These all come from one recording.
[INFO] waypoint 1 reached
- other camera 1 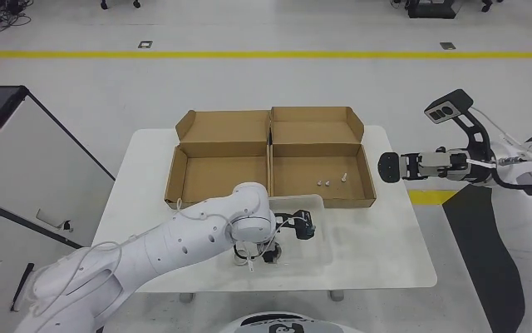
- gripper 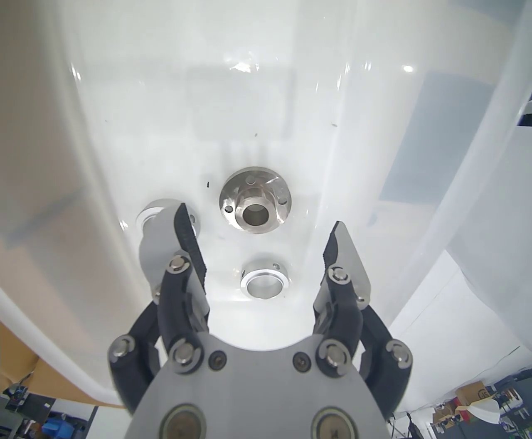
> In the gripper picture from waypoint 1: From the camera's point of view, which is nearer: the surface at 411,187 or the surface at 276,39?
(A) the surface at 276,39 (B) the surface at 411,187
(A) the surface at 276,39
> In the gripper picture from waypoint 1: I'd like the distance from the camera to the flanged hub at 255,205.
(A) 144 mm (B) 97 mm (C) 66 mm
(A) 144 mm
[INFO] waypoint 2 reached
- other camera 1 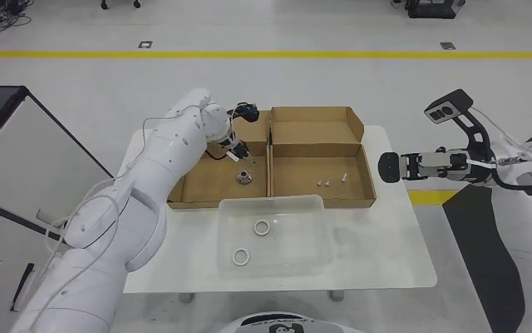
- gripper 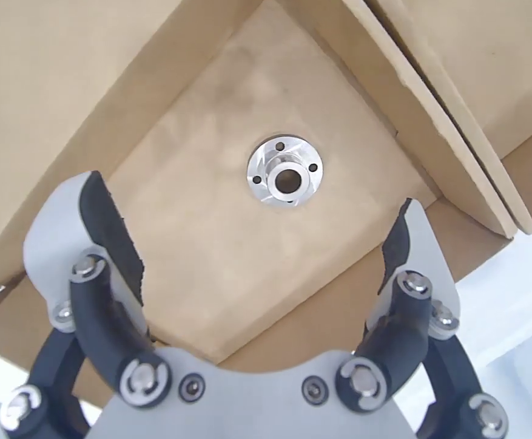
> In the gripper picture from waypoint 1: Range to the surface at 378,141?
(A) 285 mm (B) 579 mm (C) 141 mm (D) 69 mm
(C) 141 mm
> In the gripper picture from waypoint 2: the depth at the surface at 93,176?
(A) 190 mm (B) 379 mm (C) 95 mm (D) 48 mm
(C) 95 mm
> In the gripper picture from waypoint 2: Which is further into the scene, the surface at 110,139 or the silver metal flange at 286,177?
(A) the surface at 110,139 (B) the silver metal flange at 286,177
(B) the silver metal flange at 286,177
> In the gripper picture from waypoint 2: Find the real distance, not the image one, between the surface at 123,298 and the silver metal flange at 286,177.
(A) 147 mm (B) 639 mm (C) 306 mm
(A) 147 mm
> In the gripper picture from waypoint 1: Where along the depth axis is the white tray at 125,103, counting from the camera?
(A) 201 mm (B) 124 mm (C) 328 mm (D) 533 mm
(B) 124 mm
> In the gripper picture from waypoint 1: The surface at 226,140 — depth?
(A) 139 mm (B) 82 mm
(A) 139 mm
